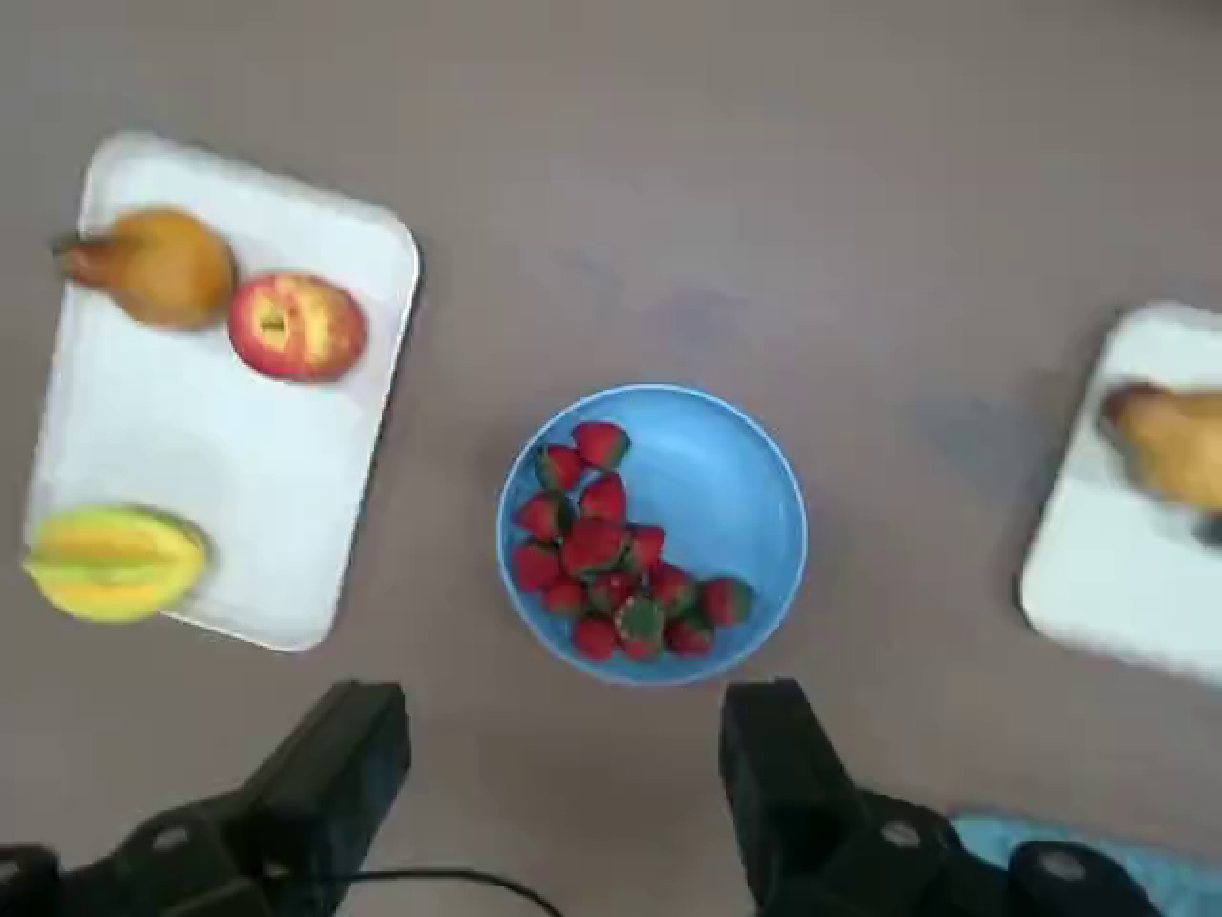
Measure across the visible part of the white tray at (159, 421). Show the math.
True span: about 22.7 cm
Endpoints: (56, 353), (377, 433)
Apparent span = sqrt((377 - 56)^2 + (433 - 353)^2) = 331 px
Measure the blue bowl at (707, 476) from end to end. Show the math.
True span: about 19.8 cm
Endpoints: (497, 534), (806, 534)
Apparent span = 806 - 497 = 309 px
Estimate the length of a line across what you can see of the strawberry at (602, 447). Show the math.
True span: about 3.2 cm
Endpoints: (577, 447), (629, 447)
Apparent span = 629 - 577 = 52 px
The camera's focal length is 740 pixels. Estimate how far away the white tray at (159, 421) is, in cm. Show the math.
Distance from the camera = focal length * true span / apparent span = 740 * 22.7 / 331 = 50.7 cm
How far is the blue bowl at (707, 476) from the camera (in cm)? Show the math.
Distance from the camera = focal length * true span / apparent span = 740 * 19.8 / 309 = 47.4 cm
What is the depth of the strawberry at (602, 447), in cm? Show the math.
Distance from the camera = focal length * true span / apparent span = 740 * 3.2 / 52 = 45.5 cm
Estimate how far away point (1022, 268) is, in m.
0.461
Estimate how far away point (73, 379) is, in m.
0.500
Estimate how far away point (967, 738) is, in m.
0.512
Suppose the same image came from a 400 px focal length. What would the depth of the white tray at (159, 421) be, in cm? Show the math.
Distance from the camera = focal length * true span / apparent span = 400 * 22.7 / 331 = 27.4 cm
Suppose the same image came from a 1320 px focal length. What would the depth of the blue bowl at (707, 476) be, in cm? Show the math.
Distance from the camera = focal length * true span / apparent span = 1320 * 19.8 / 309 = 84.6 cm
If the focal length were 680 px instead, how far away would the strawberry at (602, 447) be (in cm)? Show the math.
Distance from the camera = focal length * true span / apparent span = 680 * 3.2 / 52 = 41.8 cm
